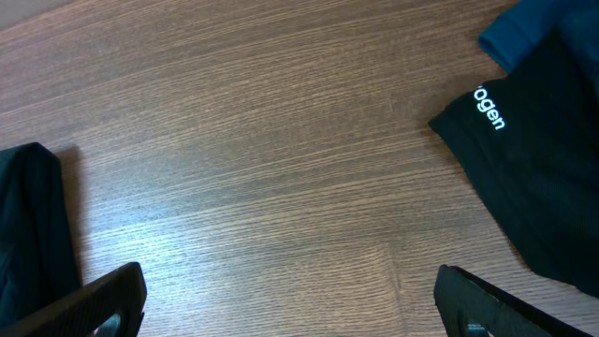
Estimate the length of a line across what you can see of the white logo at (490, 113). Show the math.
Actual span ≈ 2.7 cm
Endpoints: (476, 91), (500, 129)
Span in pixels = √((500 - 476)² + (129 - 91)²) = 45 px
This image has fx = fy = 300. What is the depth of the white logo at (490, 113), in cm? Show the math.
Distance = focal length · actual span / span in pixels = 300 · 2.7 / 45 = 18.0 cm
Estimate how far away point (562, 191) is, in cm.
17.3
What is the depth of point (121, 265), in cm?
23.2
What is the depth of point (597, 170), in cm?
17.2
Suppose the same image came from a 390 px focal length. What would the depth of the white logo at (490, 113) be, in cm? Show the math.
Distance = focal length · actual span / span in pixels = 390 · 2.7 / 45 = 23.4 cm
